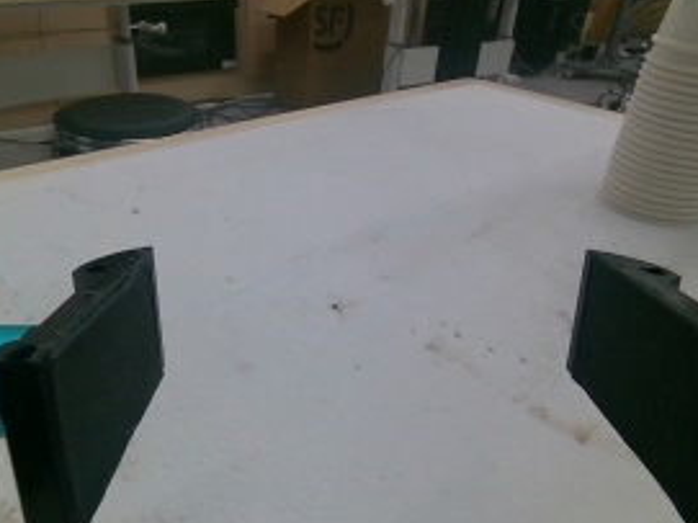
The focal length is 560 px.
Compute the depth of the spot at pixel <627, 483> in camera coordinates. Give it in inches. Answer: Maybe 7.8 in.
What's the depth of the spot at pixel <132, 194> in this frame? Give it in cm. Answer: Somewhere near 36.7 cm.
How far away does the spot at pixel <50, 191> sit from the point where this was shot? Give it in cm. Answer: 35.9 cm from the camera.
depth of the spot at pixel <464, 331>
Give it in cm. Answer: 26.7 cm from the camera.
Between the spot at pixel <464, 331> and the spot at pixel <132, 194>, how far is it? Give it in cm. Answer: 23.6 cm or so.
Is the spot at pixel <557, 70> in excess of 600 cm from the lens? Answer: No
